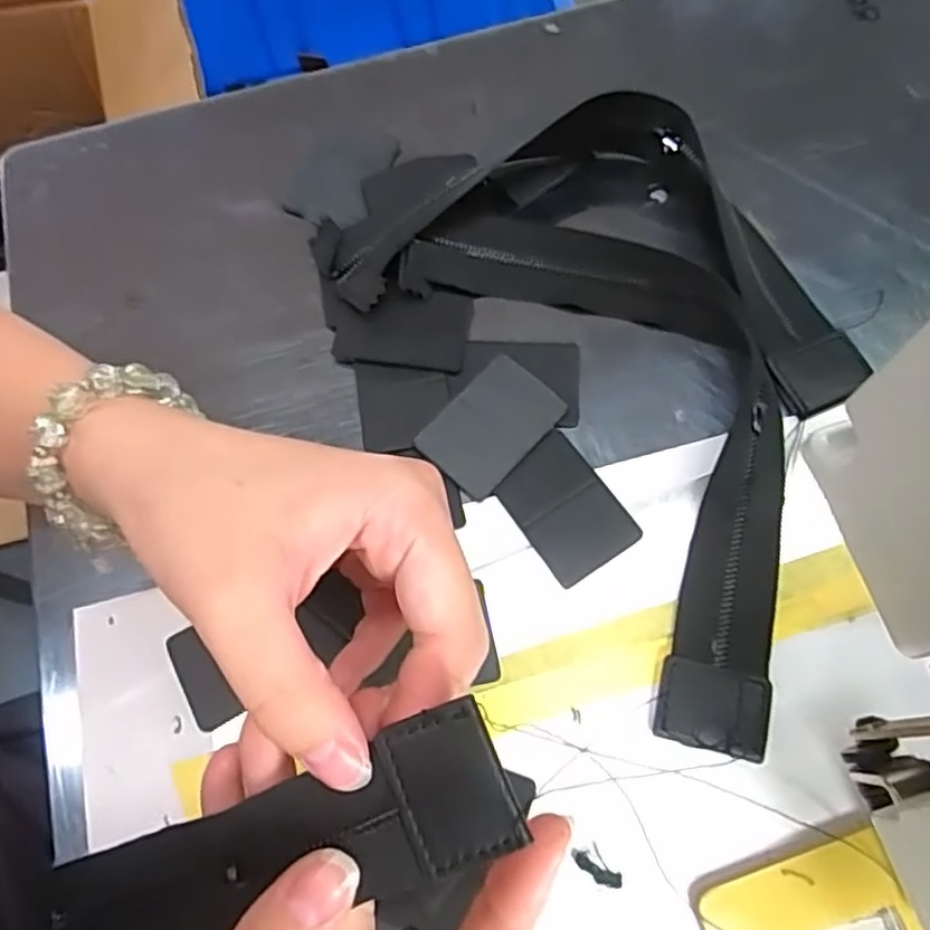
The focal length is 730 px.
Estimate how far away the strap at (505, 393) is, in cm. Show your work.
Edge pixels: (365, 180), (760, 758)
Actual size ≈ 26.8 cm
Size in pixels = √((760 − 365)² + (758 − 180)²) = 700 px
Distance from the camera = focal length × actual size / size in pixels = 730 × 26.8 / 700 = 27.9 cm
